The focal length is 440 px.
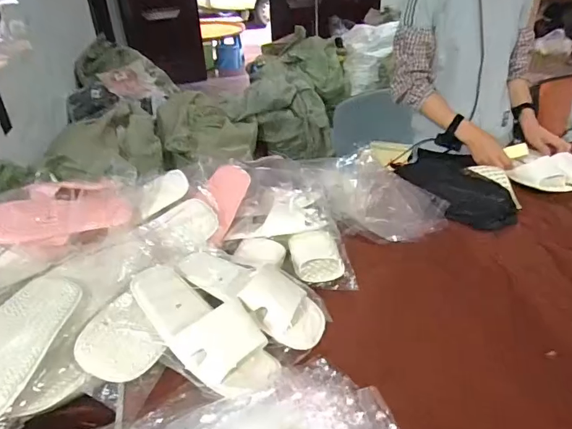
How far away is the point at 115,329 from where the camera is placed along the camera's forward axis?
0.629m

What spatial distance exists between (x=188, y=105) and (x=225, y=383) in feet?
6.273

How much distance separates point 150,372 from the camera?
621 millimetres

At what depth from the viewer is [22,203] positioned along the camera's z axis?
2.655 ft

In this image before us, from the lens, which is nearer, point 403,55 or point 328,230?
point 328,230

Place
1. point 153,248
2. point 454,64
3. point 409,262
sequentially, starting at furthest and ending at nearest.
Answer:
1. point 454,64
2. point 409,262
3. point 153,248

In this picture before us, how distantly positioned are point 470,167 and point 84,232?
2.910 feet

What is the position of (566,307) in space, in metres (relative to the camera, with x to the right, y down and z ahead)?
(0.474, 0.157, 0.738)

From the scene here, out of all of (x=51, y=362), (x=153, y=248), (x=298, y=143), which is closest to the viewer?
(x=51, y=362)

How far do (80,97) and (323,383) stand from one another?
227.7cm

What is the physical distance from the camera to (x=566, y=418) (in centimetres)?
58.7

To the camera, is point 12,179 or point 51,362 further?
point 12,179

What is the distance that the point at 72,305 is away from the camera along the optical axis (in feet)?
2.061

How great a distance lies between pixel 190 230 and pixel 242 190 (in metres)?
0.170

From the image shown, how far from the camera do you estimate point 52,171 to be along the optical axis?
1403mm

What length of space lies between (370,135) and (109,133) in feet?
3.698

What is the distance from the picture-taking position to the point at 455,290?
81.0 centimetres

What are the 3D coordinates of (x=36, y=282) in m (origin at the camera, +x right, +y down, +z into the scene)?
(-0.360, 0.098, 0.631)

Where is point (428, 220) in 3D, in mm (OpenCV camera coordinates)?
(304, 14, 929)

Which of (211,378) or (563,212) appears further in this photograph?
(563,212)

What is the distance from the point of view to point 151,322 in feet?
2.159

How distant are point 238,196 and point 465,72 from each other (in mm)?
721

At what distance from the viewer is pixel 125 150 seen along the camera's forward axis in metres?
1.853
